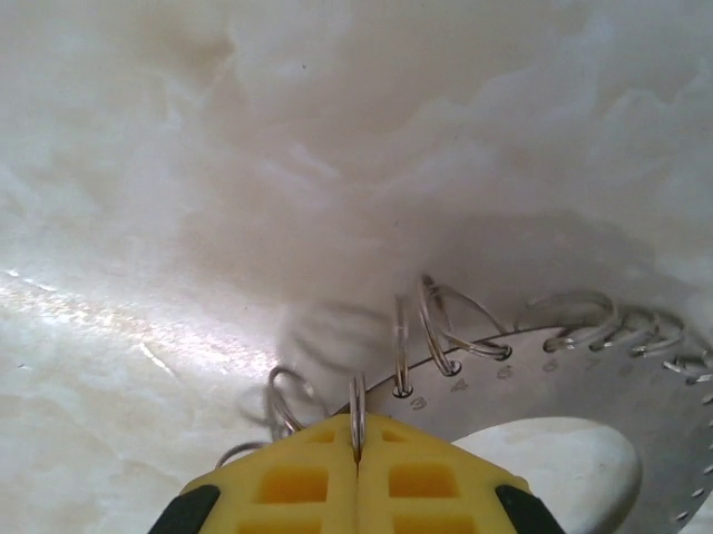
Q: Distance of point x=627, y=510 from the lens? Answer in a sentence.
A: The distance between the camera and point x=627, y=510 comes out to 14.6 centimeters.
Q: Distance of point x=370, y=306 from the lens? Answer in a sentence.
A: The distance between the camera and point x=370, y=306 comes out to 11.7 centimeters.
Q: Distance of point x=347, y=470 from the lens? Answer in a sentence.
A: The distance between the camera and point x=347, y=470 comes out to 6.8 centimeters.
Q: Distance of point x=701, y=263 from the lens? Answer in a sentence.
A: The distance between the camera and point x=701, y=263 comes out to 11.8 centimeters.
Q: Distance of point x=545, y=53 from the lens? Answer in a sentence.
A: The distance between the camera and point x=545, y=53 comes out to 9.8 centimeters.
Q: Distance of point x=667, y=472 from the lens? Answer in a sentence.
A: The distance between the camera and point x=667, y=472 comes out to 13.8 centimeters.
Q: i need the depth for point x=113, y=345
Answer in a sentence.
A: Seen from the camera, point x=113, y=345 lies at a depth of 11.6 centimeters.
